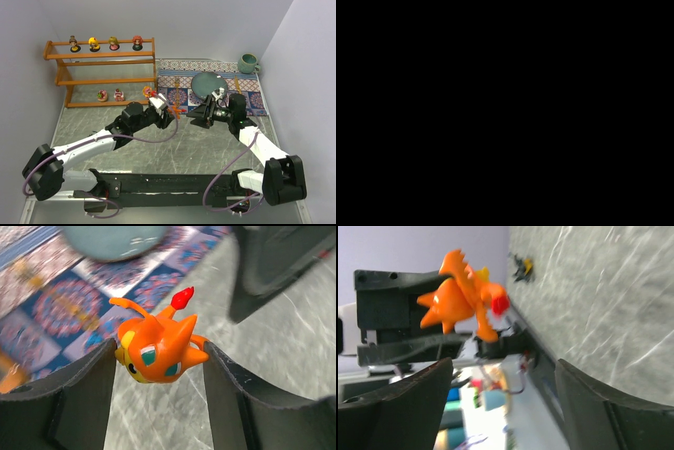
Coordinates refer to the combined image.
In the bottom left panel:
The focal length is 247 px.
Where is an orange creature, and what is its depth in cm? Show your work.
Position in the image: (158, 350)
Edges: (119, 343), (192, 333)
Size in pixels = √((192 − 119)² + (343 − 333)²) = 74 px
Actual size ≈ 4.2 cm
Distance from the camera = focal length × actual size / size in pixels = 247 × 4.2 / 74 = 14.0 cm
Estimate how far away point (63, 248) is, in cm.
47.2
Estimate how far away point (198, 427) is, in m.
0.32
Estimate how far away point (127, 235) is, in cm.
48.4
